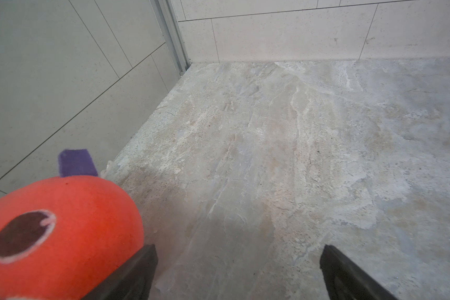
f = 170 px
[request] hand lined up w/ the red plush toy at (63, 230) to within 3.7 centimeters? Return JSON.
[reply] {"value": false}
